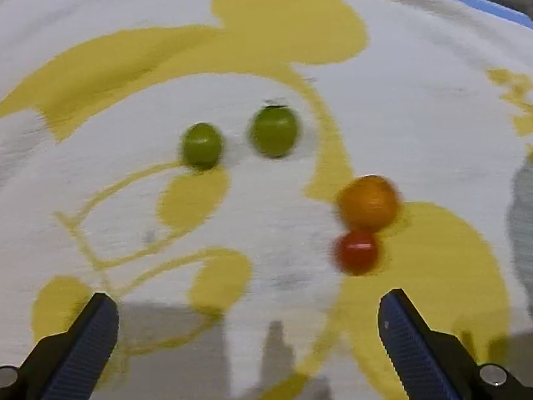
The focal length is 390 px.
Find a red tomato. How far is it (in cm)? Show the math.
Location: (355, 252)
Edges: (334, 252), (379, 252)
Span in pixels = 379 - 334 = 45 px
Real span ≈ 2.8 cm
Depth = focal length × real span / span in pixels = 390 × 2.8 / 45 = 24.3 cm
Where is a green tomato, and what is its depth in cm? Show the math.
Location: (275, 126)
Edges: (274, 105), (274, 157)
Span in pixels = 157 - 105 = 52 px
Real span ≈ 3.6 cm
Depth = focal length × real span / span in pixels = 390 × 3.6 / 52 = 27.0 cm
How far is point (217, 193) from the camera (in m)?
0.27
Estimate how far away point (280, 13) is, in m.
0.35
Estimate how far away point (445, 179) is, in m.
0.28
